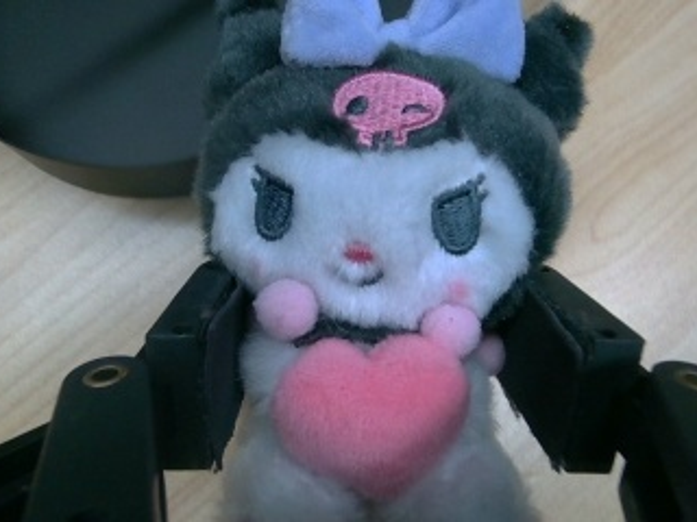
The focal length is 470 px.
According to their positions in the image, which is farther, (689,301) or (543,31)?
(689,301)

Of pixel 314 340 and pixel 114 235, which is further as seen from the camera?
pixel 114 235

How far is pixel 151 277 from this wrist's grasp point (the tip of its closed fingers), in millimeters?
87

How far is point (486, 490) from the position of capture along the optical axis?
2.52 inches

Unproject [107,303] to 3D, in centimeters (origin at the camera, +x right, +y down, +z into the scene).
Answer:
(-8.3, 1.5, 15.8)

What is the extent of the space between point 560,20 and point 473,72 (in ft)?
0.09

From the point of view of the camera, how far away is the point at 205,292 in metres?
0.08

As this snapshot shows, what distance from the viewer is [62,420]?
0.187 ft

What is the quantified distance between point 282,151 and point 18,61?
0.16 metres

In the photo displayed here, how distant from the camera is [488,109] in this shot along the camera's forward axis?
6.7 centimetres

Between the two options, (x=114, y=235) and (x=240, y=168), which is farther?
(x=114, y=235)

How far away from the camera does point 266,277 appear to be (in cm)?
7.2

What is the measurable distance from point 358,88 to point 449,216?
24 millimetres

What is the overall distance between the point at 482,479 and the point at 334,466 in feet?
0.07

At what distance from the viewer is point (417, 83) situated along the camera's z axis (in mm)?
70

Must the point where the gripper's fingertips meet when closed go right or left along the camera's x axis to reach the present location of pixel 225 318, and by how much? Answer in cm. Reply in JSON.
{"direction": "left", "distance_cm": 2.4}

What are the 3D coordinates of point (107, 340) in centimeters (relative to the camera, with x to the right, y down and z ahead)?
(-8.2, 2.7, 15.6)

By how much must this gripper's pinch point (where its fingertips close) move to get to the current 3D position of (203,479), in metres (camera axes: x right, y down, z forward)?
(-0.051, 0.063, 0.037)

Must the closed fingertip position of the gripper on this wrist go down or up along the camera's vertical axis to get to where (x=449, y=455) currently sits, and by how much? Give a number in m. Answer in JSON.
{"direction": "down", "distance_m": 0.020}

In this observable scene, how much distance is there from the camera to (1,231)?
159 mm

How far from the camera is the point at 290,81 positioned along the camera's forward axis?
0.239 ft

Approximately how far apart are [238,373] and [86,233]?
0.369 ft

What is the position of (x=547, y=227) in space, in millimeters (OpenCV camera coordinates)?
(30, -5, 73)

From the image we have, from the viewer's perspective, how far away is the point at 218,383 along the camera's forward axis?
0.07 m
